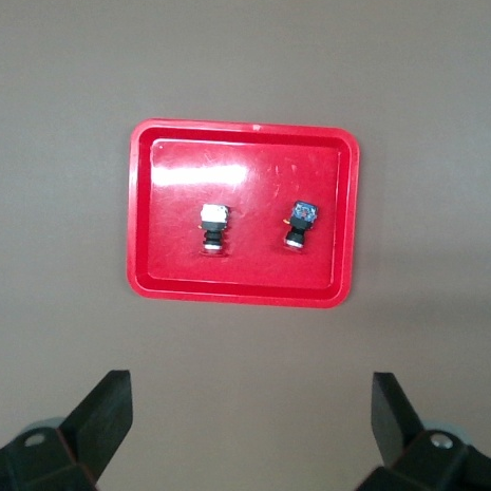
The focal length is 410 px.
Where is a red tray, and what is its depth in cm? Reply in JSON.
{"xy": [251, 168], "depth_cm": 62.3}
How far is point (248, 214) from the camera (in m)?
0.629
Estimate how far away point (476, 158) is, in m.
0.621
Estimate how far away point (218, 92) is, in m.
0.613
